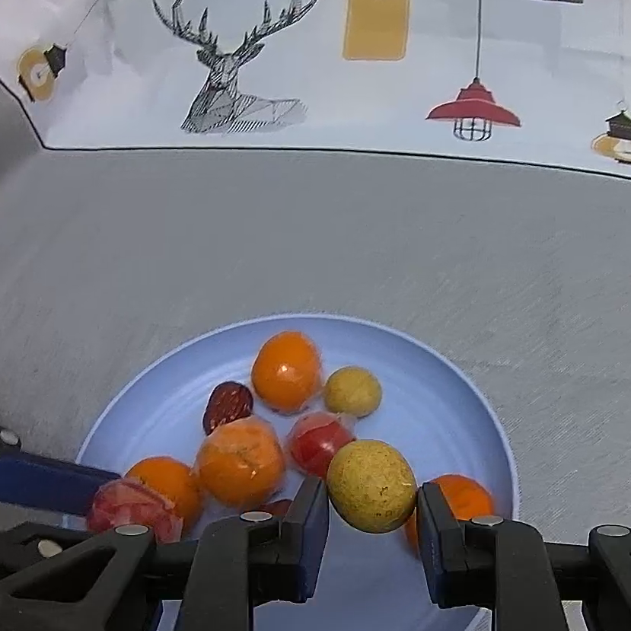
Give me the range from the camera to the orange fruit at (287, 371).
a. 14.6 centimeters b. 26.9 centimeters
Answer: b
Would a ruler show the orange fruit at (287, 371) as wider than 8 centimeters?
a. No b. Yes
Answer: a
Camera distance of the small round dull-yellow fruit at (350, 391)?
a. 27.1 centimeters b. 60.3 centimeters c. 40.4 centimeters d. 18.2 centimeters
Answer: a
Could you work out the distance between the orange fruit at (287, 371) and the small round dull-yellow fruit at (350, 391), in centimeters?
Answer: 3.2 centimeters
